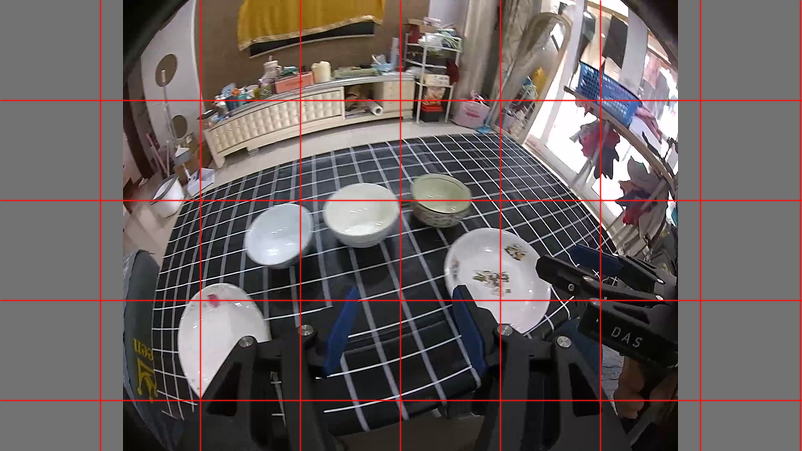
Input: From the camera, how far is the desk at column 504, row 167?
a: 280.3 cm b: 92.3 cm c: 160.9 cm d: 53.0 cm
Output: d
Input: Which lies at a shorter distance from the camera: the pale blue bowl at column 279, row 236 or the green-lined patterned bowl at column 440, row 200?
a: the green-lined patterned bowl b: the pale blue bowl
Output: b
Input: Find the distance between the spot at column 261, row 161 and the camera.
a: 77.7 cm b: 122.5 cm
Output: b
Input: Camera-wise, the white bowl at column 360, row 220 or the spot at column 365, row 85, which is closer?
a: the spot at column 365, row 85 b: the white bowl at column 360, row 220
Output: b
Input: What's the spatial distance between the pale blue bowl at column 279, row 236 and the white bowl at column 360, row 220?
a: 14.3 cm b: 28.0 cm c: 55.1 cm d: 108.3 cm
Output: a
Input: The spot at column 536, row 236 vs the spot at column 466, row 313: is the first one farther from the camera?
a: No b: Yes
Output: b
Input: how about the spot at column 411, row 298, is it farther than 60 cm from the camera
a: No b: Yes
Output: a
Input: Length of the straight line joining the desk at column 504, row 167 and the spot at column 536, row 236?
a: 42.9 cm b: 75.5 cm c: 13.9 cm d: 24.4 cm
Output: d
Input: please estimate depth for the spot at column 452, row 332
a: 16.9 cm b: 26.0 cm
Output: b
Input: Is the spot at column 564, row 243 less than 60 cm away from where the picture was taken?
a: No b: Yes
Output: b
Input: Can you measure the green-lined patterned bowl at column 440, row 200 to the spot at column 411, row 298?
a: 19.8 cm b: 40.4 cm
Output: a
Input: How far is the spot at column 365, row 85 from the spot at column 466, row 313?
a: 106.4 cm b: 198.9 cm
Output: b
